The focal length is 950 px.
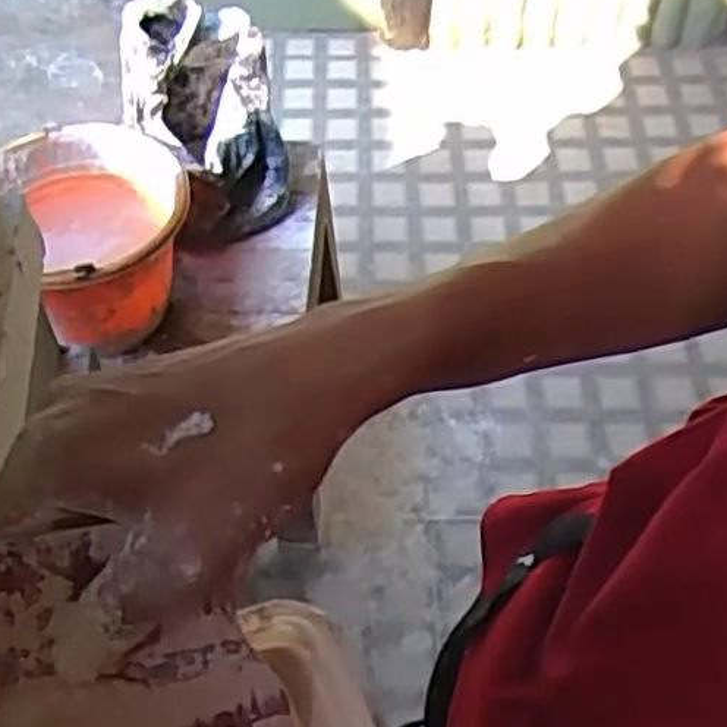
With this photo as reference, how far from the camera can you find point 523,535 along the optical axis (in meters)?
0.519

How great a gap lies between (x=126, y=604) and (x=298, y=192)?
1.149 meters

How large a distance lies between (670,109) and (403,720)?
58.70 inches

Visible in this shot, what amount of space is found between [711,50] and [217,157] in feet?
4.957

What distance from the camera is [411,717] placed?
141.3 cm

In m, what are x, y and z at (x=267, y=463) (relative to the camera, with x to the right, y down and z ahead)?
(-0.027, 0.028, 0.267)

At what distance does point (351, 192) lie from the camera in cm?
199.6

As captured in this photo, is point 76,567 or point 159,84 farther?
point 159,84

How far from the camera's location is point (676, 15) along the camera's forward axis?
214.0 centimetres

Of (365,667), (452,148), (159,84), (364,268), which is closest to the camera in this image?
(159,84)

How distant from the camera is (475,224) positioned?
2012 millimetres

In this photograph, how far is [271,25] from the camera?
2271 millimetres

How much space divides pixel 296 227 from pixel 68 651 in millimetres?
1081

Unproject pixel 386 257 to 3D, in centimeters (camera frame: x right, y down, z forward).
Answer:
(4.4, -21.3, 193.0)

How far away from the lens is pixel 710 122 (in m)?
2.220

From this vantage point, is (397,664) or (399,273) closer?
(397,664)

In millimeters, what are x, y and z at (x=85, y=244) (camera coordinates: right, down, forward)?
(-362, -156, 1226)

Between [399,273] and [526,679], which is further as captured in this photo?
[399,273]

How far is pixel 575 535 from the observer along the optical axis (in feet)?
1.439

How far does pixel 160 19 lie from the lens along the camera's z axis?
3.941 feet

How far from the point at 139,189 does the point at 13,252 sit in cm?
42.2

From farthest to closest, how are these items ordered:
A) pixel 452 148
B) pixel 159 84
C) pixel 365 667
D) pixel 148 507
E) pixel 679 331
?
pixel 452 148
pixel 365 667
pixel 159 84
pixel 679 331
pixel 148 507

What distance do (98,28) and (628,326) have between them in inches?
81.91
